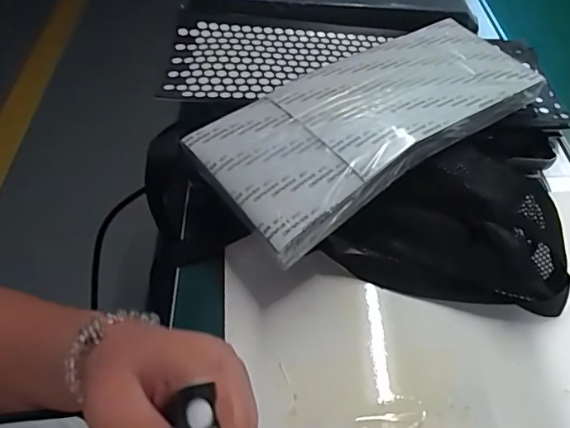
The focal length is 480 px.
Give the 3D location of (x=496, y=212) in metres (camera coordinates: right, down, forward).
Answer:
(0.168, -0.001, 0.354)

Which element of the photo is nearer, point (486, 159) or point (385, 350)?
point (385, 350)

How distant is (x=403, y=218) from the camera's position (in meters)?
0.375

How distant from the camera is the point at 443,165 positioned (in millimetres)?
377

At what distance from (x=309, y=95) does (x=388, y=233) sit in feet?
0.448

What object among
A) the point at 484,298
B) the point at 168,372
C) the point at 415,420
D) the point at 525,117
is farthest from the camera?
the point at 525,117

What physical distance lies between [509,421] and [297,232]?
0.641 ft

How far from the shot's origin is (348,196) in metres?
0.349

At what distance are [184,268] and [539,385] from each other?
0.283 metres

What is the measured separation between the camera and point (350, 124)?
0.379 metres

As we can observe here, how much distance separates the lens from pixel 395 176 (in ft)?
1.214

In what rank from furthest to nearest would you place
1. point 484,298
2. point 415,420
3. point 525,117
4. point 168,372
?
point 525,117 > point 484,298 > point 415,420 > point 168,372

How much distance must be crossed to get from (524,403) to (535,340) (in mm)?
51

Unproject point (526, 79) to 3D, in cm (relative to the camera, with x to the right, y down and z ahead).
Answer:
(23.9, -13.2, 42.7)

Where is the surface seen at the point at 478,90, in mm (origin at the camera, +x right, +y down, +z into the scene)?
(178, -113, 406)

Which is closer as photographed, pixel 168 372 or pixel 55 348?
pixel 168 372

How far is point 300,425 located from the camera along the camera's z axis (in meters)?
0.327

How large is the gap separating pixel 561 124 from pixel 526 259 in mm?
208

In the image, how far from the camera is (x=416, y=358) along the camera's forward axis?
0.345 meters

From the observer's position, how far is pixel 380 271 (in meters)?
0.383

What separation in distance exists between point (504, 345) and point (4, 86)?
1861 millimetres

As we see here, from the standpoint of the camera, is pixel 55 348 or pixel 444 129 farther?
pixel 444 129

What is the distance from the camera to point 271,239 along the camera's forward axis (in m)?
0.344
